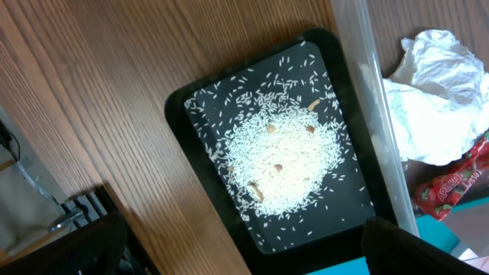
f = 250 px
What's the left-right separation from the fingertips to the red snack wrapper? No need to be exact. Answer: 9 inches right
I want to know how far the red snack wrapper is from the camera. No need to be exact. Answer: 11 inches
